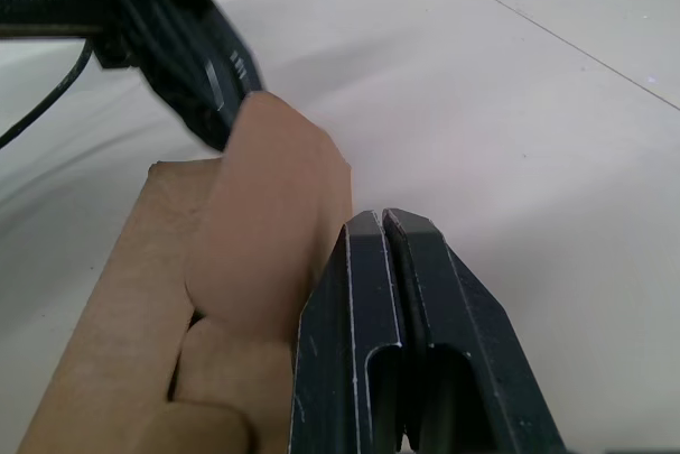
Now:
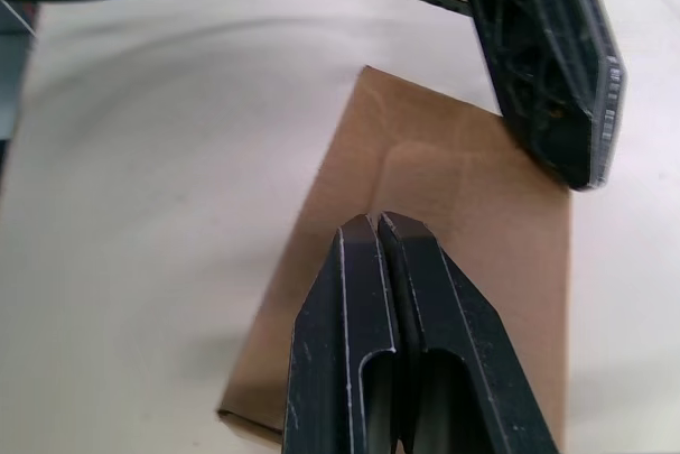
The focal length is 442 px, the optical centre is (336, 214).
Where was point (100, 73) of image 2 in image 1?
[2, 252]
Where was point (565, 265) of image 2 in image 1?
hidden
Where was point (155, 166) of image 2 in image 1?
[53, 320]
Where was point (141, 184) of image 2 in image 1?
[41, 340]
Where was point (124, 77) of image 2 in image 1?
[23, 248]
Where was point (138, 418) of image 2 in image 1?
out of view
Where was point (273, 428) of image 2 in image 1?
on the gripper
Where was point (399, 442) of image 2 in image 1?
on the gripper
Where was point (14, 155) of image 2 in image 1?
out of view
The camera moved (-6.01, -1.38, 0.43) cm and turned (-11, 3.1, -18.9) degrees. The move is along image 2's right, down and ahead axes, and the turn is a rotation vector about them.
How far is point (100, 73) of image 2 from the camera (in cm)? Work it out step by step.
In image 1: (2, 252)
Lens distortion: small
With the camera's turn undone = (2, 252) rotated by (11, -3.1, 18.9) degrees = (-26, 45)
Parallax in x = -26 - 100 = -126 px
Pixels from centre = -26 - 336 = -362 px
Depth = (focal length * move right - pixels from centre * move ahead) / parallax = (442 * (-6.01) - (-362) * 0.43) / (-126) = (-2656.42 - (-155.66)) / (-126) = -2500.76 / (-126) = 19.8 cm
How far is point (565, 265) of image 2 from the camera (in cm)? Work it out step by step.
In image 1: hidden, so can't triangulate
Depth by eye ≈ 11.2 cm
